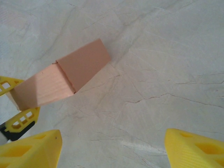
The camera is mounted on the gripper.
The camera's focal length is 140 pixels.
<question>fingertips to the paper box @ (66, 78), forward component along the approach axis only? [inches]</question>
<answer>Roughly 2.7 in.</answer>
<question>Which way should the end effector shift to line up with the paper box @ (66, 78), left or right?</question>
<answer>Left.</answer>
